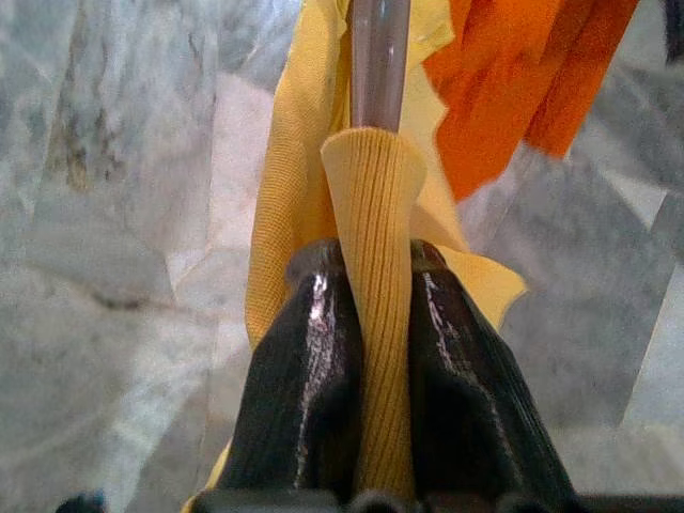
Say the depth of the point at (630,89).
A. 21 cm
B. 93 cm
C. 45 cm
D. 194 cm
B
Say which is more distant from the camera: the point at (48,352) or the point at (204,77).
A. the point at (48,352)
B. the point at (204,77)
B
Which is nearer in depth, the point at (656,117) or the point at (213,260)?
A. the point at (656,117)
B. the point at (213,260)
B
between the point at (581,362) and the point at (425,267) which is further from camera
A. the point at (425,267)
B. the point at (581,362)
B
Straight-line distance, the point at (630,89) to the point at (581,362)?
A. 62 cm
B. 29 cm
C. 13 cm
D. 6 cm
A
